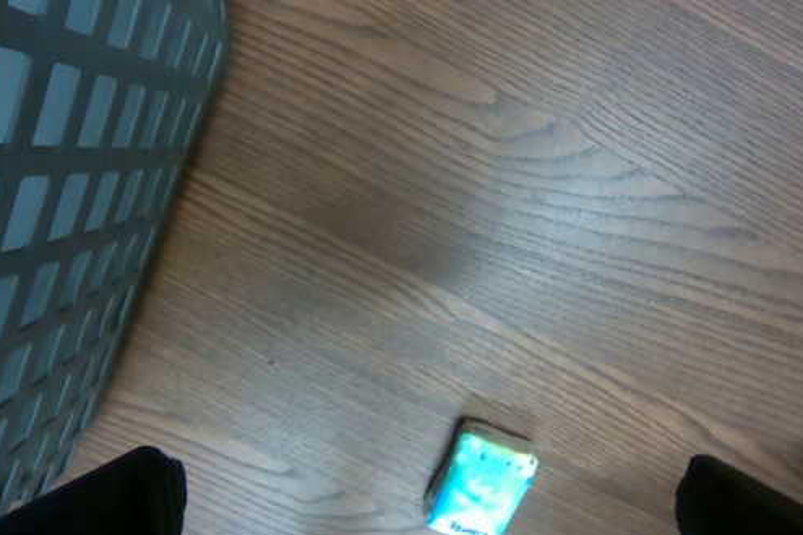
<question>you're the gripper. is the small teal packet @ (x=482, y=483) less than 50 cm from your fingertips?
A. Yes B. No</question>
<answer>A</answer>
